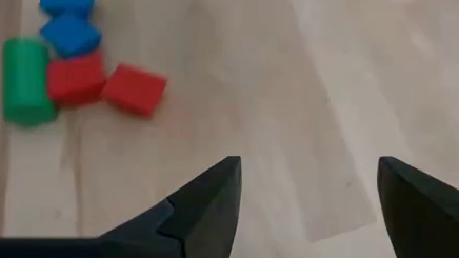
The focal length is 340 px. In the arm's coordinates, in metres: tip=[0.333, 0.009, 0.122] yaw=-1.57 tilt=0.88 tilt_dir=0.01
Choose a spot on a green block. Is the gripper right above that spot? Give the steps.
Green block: pixel (28, 108)
Where the gripper would land: (296, 236)
Error right in the image ≈ -0.180 m
Error up in the image ≈ 0.074 m
Image right, in the arm's axes = (cos(yaw), sin(yaw)) = (cos(-1.57), sin(-1.57)) = (0.001, -1.000)
Image up, in the arm's axes = (-sin(yaw), cos(yaw)) = (1.000, 0.001)
Move = error right × image right + error up × image up = -0.180 × (0.001, -1.000) + 0.074 × (1.000, 0.001) = (0.074, 0.180) m
New position = tip + move = (0.333, 0.009) + (0.074, 0.180) = (0.407, 0.189) m
Length of the move = √(0.074² + 0.180²) = 0.195 m
Lined up (within 0.02 m)? 0.195 ≥ 0.02, so no
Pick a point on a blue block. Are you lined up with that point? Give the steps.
Blue block: pixel (73, 38)
Where the gripper would land: (296, 236)
Error right in the image ≈ -0.171 m
Error up in the image ≈ 0.138 m
Image right, in the arm's axes = (cos(yaw), sin(yaw)) = (cos(-1.57), sin(-1.57)) = (0.001, -1.000)
Image up, in the arm's axes = (-sin(yaw), cos(yaw)) = (1.000, 0.001)
Move = error right × image right + error up × image up = -0.171 × (0.001, -1.000) + 0.138 × (1.000, 0.001) = (0.138, 0.171) m
New position = tip + move = (0.333, 0.009) + (0.138, 0.171) = (0.471, 0.180) m
Length of the move = √(0.138² + 0.171²) = 0.220 m
Lined up (within 0.02 m)? 0.220 ≥ 0.02, so no
